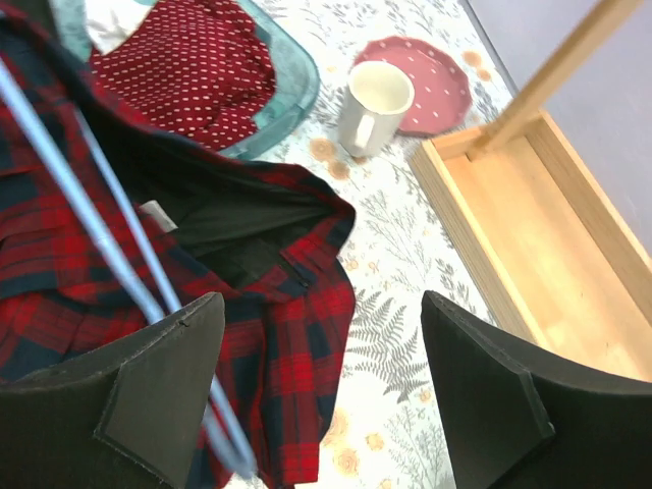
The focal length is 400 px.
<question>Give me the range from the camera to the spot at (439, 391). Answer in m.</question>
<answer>About 0.13 metres.</answer>
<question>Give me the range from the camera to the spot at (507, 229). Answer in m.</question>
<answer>About 0.58 metres.</answer>
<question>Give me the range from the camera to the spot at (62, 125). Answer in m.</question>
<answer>About 0.27 metres.</answer>
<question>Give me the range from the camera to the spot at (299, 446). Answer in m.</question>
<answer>About 0.33 metres.</answer>
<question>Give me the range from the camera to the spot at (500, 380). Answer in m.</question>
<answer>About 0.08 metres.</answer>
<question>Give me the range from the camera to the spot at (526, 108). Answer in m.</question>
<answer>About 0.51 metres.</answer>
